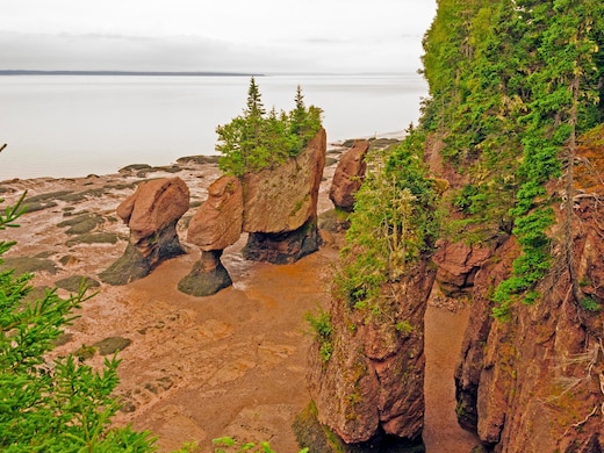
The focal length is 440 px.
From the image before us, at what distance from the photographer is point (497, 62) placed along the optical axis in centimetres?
2335

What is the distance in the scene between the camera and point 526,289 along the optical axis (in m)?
14.2

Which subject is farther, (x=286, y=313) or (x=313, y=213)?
(x=313, y=213)

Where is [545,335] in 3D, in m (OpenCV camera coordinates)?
(7.24, 3.23, 12.90)

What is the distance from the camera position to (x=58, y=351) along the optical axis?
24733mm

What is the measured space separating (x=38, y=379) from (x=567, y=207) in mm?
13881

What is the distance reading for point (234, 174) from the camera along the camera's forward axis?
32545mm

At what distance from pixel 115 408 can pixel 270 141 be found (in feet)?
87.1

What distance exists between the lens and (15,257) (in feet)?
123

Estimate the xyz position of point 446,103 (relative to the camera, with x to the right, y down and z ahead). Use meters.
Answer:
(12.48, -10.57, 37.36)

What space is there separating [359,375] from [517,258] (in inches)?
262

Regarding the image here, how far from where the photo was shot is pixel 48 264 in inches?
1393

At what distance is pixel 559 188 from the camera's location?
14.2m

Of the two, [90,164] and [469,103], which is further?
[90,164]

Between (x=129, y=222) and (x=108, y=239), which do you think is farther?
(x=108, y=239)

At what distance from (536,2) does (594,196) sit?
15.9 metres

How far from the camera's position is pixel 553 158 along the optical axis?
1361 cm

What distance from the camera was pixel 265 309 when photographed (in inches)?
1134

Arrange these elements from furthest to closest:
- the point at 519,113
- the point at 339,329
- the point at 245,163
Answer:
the point at 245,163 > the point at 519,113 > the point at 339,329

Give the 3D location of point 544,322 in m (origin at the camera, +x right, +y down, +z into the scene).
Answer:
(7.35, 2.91, 13.14)

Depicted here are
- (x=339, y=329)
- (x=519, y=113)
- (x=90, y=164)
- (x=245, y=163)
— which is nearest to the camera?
(x=339, y=329)

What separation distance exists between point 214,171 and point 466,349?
5808cm

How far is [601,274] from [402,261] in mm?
5608
